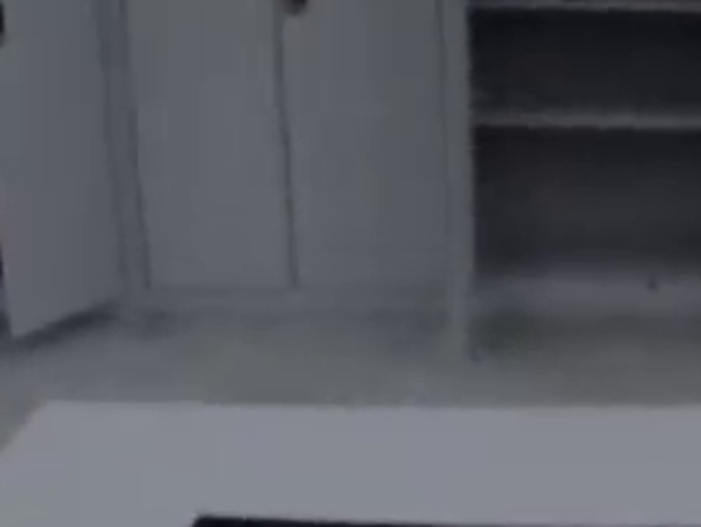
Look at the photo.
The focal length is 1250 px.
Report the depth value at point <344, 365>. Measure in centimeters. About 319.8 cm
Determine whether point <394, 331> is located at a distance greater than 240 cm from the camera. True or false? True
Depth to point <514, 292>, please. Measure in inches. About 145.8 in
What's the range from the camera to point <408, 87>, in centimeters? About 339.3 cm
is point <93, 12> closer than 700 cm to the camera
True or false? True
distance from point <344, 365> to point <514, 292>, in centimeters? About 73.3 cm
